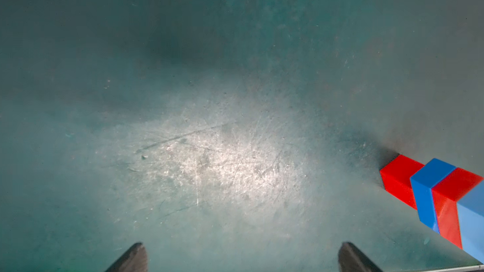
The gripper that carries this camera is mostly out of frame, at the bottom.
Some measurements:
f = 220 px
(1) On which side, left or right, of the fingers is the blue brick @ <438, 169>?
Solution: Confirmed: right.
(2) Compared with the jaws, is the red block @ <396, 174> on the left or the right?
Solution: Right, no doubt.
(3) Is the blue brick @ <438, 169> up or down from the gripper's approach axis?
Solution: Shift down.
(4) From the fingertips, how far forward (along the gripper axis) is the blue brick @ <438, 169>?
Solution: 10.0 centimetres from the fingertips.
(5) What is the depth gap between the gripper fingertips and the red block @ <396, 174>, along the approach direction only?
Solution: About 12.7 centimetres.
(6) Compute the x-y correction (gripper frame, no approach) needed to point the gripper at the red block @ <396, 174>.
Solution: You'd move 16.0 centimetres right and 5.0 centimetres down.
